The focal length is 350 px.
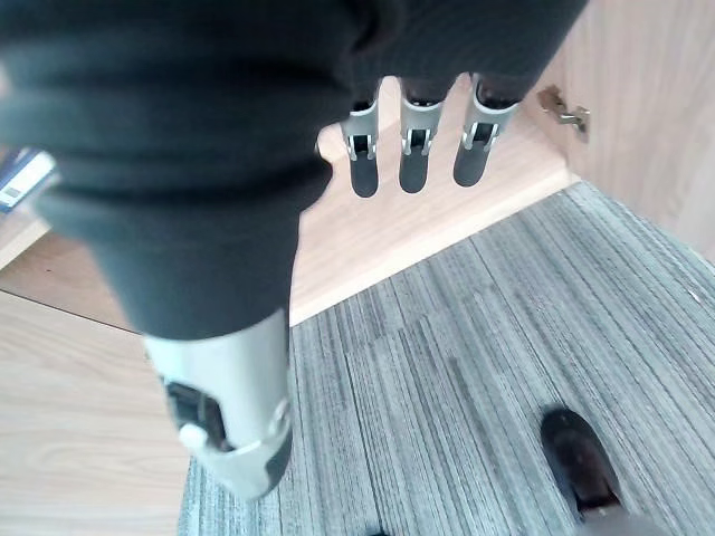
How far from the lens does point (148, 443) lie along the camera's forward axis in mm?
866

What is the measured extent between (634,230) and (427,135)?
547 millimetres

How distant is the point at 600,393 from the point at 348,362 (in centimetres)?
39.3

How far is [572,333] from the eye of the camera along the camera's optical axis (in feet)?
1.701

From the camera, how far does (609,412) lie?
0.456 meters

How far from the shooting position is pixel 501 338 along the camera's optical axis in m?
0.561

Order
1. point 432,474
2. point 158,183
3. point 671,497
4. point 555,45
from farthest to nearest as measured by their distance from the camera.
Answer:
point 432,474
point 671,497
point 555,45
point 158,183

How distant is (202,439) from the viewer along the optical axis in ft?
0.248

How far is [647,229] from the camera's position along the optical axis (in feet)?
1.723

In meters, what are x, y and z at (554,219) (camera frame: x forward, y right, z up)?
(0.604, 0.364, 0.112)

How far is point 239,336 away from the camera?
0.068 meters

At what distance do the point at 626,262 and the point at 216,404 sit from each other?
24.96 inches

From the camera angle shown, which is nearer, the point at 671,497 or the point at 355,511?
the point at 671,497

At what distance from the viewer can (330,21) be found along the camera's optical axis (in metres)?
0.048

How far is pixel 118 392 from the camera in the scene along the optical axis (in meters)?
0.868

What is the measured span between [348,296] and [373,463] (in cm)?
34.1

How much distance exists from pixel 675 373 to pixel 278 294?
585 millimetres

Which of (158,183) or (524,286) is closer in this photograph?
(158,183)

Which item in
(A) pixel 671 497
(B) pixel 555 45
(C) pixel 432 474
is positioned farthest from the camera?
(C) pixel 432 474

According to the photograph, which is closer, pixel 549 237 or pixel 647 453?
pixel 647 453

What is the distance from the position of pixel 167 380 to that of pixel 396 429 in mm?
575

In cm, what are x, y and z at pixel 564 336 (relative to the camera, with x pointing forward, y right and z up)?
(52.2, 32.9, -7.6)

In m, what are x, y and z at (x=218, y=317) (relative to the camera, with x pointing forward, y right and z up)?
(0.065, -0.023, -0.006)
